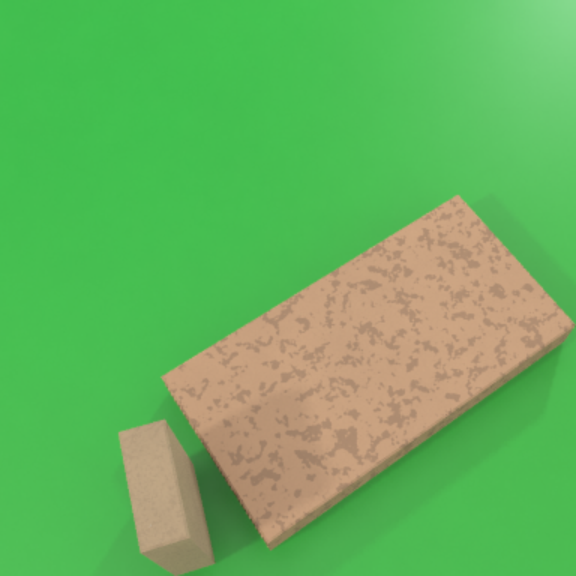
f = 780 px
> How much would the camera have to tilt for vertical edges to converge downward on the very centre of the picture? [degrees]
26°
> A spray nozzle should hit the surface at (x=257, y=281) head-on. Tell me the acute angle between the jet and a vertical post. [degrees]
0°
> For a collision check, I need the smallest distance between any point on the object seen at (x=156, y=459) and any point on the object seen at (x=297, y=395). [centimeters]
0.7 cm
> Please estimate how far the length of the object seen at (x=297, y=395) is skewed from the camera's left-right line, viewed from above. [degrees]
33°
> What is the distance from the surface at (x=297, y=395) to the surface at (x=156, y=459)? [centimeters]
6.8 cm
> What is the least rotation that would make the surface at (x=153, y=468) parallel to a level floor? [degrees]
0°
